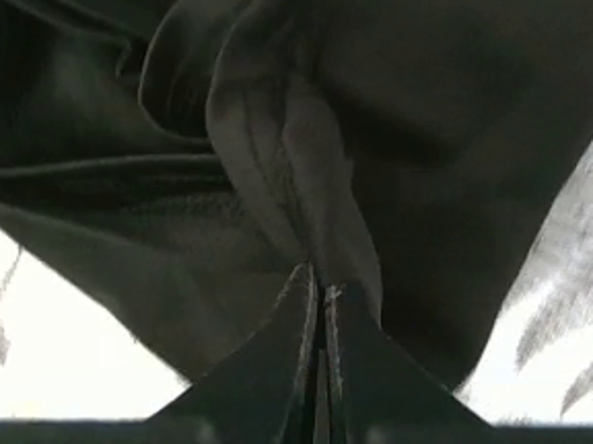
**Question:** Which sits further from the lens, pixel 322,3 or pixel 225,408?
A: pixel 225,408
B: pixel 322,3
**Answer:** B: pixel 322,3

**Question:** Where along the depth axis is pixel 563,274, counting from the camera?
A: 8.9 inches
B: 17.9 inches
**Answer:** A: 8.9 inches

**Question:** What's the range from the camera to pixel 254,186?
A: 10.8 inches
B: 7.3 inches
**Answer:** B: 7.3 inches

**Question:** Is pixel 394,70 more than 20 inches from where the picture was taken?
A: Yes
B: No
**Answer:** B: No

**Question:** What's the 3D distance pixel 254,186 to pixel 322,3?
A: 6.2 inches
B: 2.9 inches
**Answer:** B: 2.9 inches

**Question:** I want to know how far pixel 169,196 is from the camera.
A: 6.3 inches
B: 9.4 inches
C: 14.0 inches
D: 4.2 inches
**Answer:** B: 9.4 inches

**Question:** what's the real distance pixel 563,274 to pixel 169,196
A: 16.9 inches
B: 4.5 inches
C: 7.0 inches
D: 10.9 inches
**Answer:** B: 4.5 inches

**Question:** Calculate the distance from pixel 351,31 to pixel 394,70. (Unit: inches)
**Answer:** 0.7 inches

